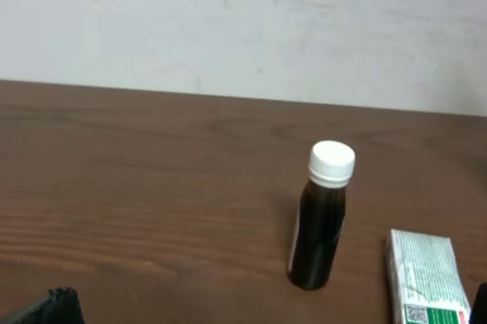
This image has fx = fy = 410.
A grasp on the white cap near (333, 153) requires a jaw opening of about 27 millimetres.
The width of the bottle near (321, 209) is 32 millimetres.
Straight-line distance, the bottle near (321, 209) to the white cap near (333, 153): 39 millimetres.
